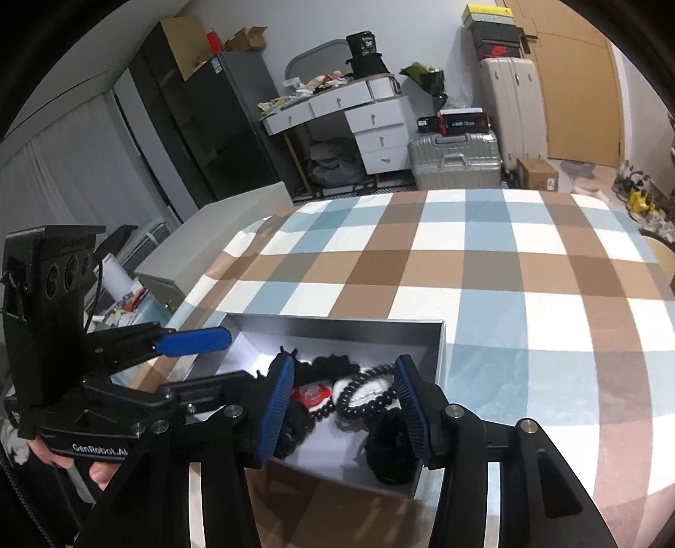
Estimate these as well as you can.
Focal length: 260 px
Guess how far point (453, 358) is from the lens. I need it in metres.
about 0.185 metres
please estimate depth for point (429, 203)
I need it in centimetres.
about 36.9 centimetres
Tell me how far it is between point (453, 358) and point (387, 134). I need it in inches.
about 60.3 inches
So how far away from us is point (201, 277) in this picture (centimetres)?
about 42.6 centimetres
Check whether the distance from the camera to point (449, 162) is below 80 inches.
yes
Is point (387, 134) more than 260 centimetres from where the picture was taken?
no
